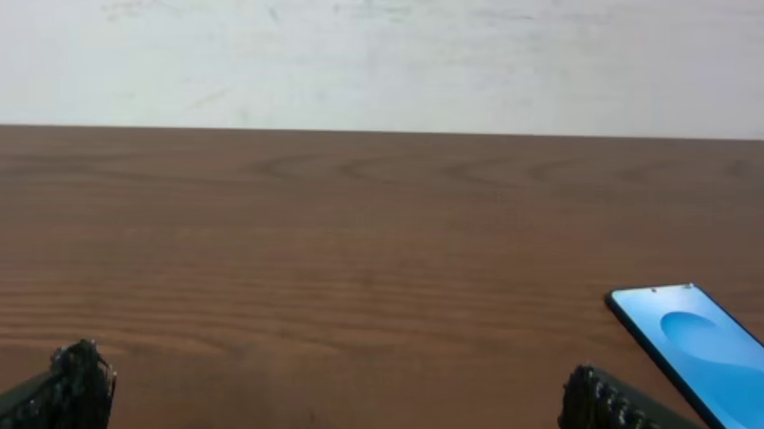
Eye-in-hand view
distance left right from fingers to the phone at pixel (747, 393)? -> right: 0.242 metres
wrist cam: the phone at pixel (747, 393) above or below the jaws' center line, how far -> down: 0.156 metres
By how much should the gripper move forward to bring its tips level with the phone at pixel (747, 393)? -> 0.150 metres
